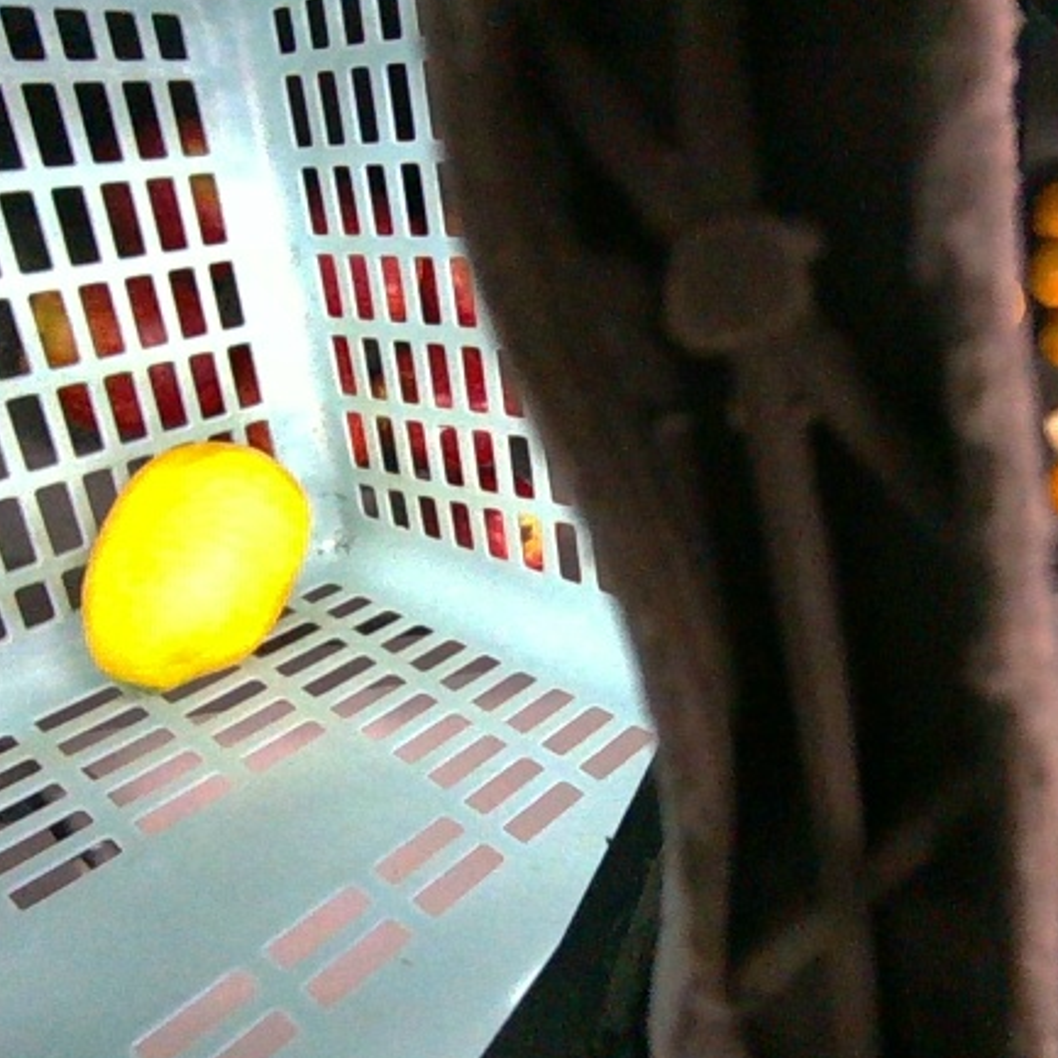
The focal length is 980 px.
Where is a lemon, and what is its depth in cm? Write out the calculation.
Position in the image: (199, 563)
Edge pixels: (134, 685), (253, 447)
Apparent span = sqrt((253 - 134)^2 + (685 - 447)^2) = 266 px
Actual span ≈ 7.9 cm
Depth = focal length * actual span / apparent span = 980 * 7.9 / 266 = 29.1 cm
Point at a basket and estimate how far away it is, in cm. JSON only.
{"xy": [370, 902], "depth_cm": 22.8}
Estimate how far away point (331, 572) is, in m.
0.354
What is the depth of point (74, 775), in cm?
26.7
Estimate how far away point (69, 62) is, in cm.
26.6
